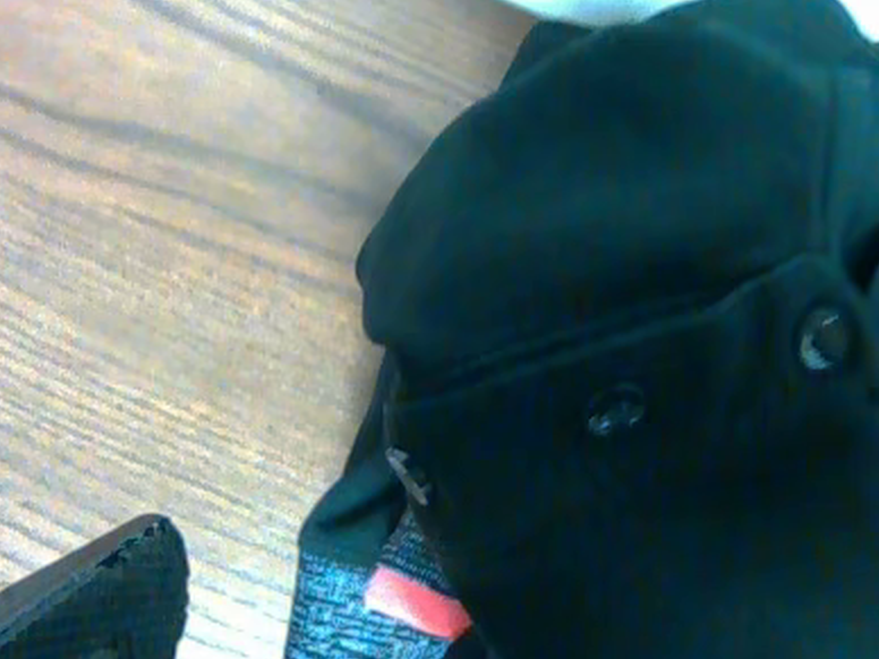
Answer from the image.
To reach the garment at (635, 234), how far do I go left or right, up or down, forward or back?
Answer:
right 28 mm / up 7 mm / forward 92 mm
